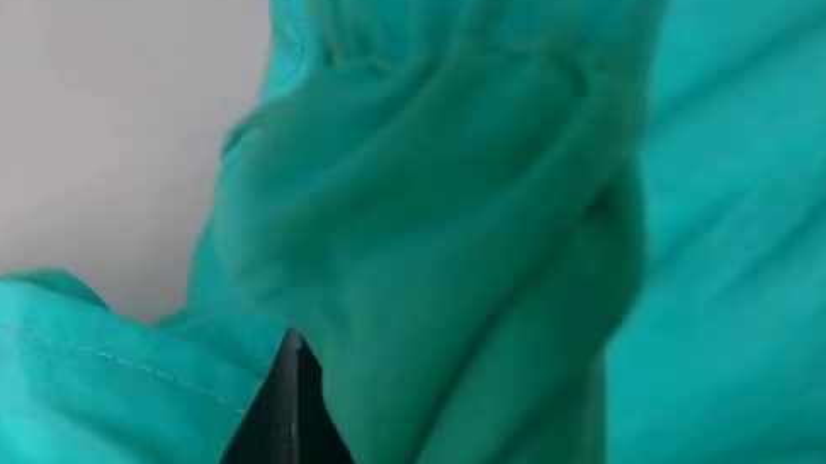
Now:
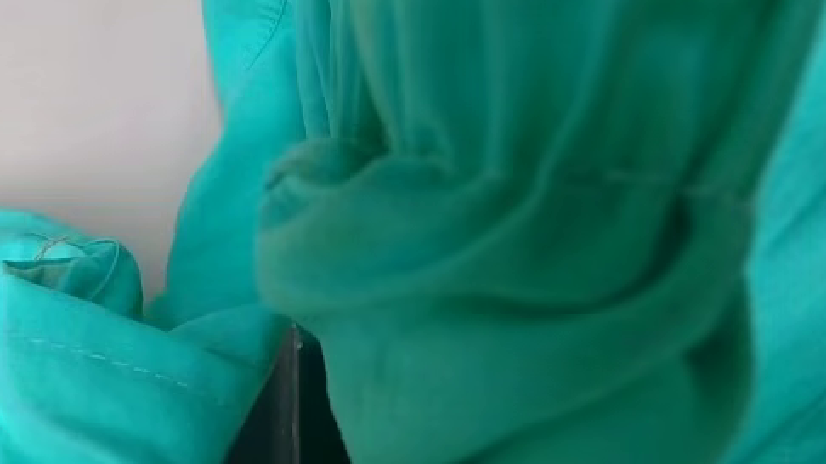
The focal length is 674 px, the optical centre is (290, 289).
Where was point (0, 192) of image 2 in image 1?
[54, 266]
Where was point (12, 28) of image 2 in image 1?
[64, 119]
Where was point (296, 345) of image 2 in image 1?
on the gripper
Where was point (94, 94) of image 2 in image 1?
[135, 175]
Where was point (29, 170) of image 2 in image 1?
[79, 246]
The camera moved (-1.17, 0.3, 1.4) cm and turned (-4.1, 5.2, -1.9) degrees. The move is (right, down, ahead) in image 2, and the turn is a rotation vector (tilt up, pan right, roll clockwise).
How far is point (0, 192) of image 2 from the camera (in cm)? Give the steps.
Same point in image 1: (54, 266)
Lens distortion: small
Without the rotation = (54, 266) rotated by (4.1, -5.2, 1.9) degrees = (-17, 207)
Parallax in x = -17 − 0 = -17 px
Pixels from centre = -17 − 290 = -307 px
Depth = (focal length × move right − pixels from centre × move ahead) ÷ parallax = (674 × (-1.17) − (-307) × 1.4) ÷ (-17) = (-788.58 − (-429.8)) ÷ (-17) = -358.78 ÷ (-17) = 21.1 cm
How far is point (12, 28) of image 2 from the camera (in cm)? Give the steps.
Same point in image 1: (64, 119)
Lens distortion: small
Without the rotation = (64, 119) rotated by (4.1, -5.2, 1.9) degrees = (-5, 51)
Parallax in y = 51 − 28 = 23 px
Pixels from centre = 51 − 289 = -238 px
Depth = (focal length × move down − pixels from centre × move ahead) ÷ parallax = (674 × 0.3 − (-238) × 1.4) ÷ 23 = (202.2 − (-333.2)) ÷ 23 = 535.4 ÷ 23 = 23.3 cm
